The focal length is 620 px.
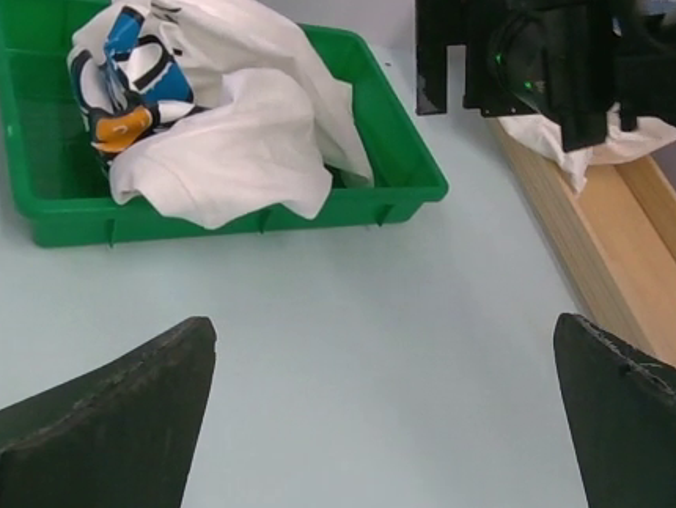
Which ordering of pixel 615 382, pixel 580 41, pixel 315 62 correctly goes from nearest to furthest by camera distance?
pixel 615 382 → pixel 580 41 → pixel 315 62

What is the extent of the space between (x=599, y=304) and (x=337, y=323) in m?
0.310

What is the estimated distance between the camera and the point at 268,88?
0.479 metres

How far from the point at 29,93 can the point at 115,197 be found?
19.2cm

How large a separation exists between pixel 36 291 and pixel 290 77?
0.807 feet

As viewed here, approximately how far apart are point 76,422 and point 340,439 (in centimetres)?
39.2

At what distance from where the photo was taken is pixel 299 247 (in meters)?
0.558

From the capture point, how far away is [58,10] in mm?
554

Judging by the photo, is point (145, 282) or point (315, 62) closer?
point (145, 282)

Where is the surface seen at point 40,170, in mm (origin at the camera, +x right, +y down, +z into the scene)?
(-233, -65, 501)

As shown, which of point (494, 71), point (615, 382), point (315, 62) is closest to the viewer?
point (615, 382)

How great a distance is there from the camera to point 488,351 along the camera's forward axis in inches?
22.50

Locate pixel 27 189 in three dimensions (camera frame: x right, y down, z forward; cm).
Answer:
(-20.1, -4.2, 41.7)

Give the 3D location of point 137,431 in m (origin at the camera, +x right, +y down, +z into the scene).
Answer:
(-0.034, 0.030, 0.108)

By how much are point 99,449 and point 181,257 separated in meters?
0.421

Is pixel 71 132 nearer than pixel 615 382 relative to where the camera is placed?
No

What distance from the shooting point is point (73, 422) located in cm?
8.8

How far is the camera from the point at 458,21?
1.390ft

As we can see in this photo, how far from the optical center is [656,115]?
0.995 ft

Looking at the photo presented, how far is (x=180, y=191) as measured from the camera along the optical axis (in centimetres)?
41.0

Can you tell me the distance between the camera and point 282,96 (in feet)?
1.601

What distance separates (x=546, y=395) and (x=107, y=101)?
44.9cm

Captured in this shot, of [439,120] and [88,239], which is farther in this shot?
[439,120]
